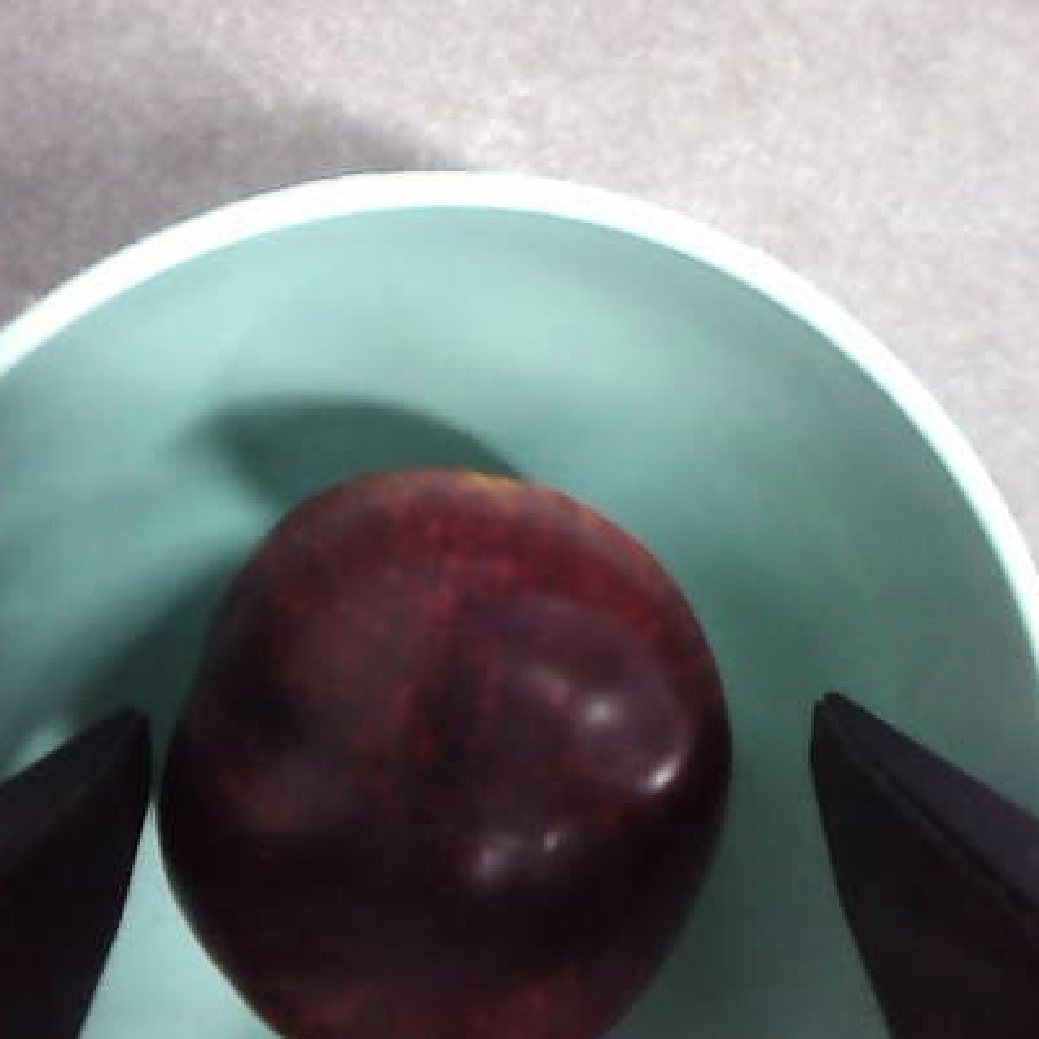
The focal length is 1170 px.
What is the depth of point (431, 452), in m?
0.153
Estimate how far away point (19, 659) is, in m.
0.129
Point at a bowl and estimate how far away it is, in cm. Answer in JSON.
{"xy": [14, 579], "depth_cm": 12.3}
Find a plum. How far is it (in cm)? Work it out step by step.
Pixel: (446, 781)
Edges: (190, 696), (707, 864)
Apparent size = sqrt((707 - 190)**2 + (864 - 696)**2) = 544 px
Physical size ~ 5.1 cm
Depth = focal length * physical size / apparent size = 1170 * 5.1 / 544 = 11.0 cm
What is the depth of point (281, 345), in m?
0.128
